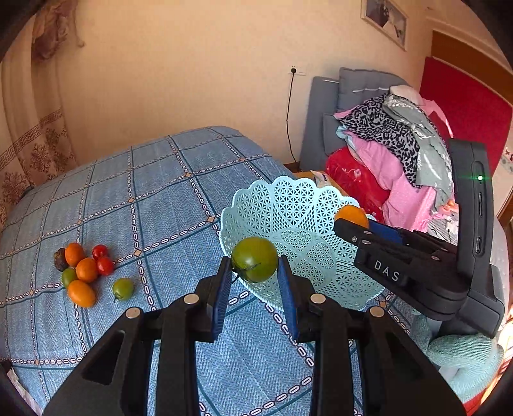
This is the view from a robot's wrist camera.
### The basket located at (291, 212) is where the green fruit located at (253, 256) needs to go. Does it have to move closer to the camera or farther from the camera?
farther

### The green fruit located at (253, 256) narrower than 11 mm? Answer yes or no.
no

